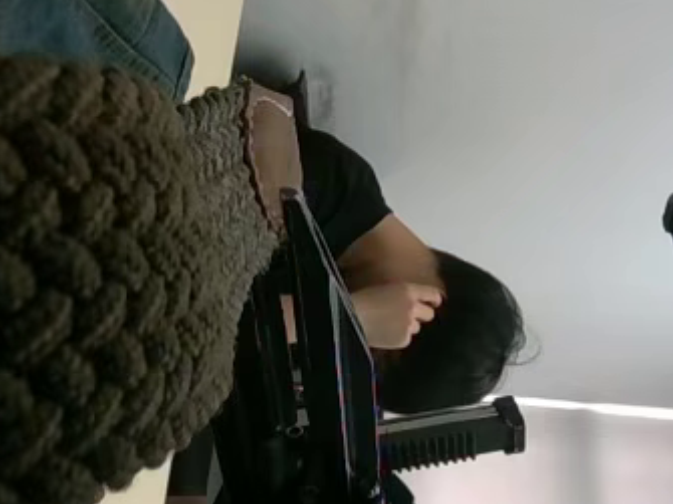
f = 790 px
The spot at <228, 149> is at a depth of 0.09 m.
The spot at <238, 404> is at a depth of 0.16 m.
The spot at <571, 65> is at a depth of 0.92 m.
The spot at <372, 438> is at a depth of 0.16 m.
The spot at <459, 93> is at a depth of 0.99 m.
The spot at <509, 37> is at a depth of 0.89 m.
